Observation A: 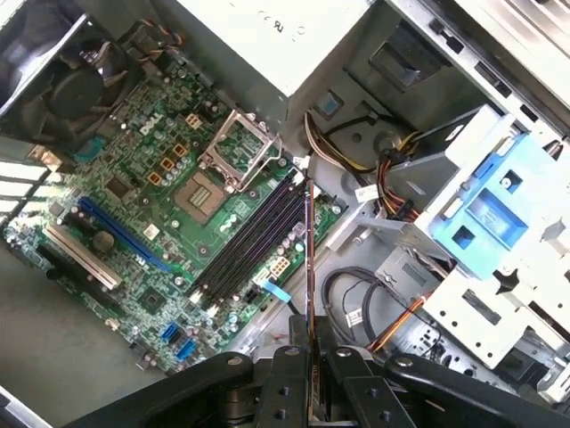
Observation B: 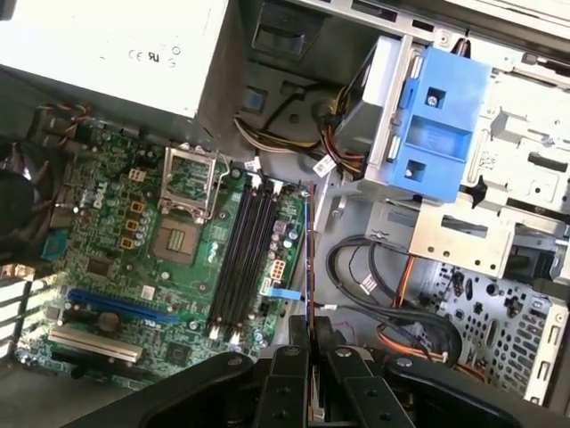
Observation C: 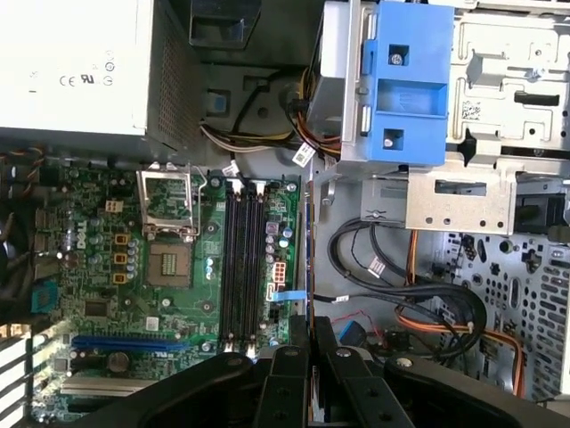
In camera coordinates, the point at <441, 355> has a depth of 10.4in.
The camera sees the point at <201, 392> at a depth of 3.5in.
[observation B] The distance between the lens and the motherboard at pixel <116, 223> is 13.7in.
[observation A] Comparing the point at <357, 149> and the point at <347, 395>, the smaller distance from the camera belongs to the point at <347, 395>.
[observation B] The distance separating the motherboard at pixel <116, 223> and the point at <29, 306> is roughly 4.7in.
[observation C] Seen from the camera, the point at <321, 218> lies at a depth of 13.8in.
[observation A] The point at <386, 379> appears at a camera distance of 4.2in.
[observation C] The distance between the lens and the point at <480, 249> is 11.5in.
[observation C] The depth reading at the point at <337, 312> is 13.8in.
